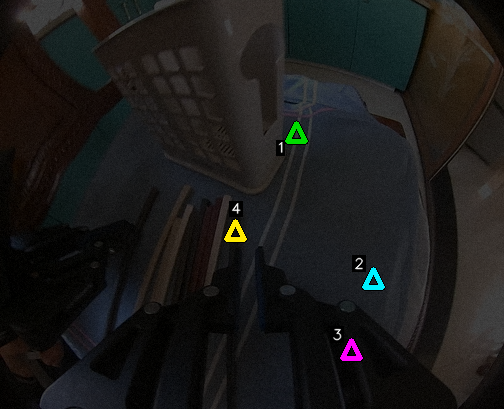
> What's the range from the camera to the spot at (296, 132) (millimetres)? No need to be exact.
206
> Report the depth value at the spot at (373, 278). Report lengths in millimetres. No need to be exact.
127
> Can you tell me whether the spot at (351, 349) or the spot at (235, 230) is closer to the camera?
spot at (351, 349)
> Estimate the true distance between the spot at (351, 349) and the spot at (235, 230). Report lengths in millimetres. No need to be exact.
124
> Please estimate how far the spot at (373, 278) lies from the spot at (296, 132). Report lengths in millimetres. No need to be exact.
169
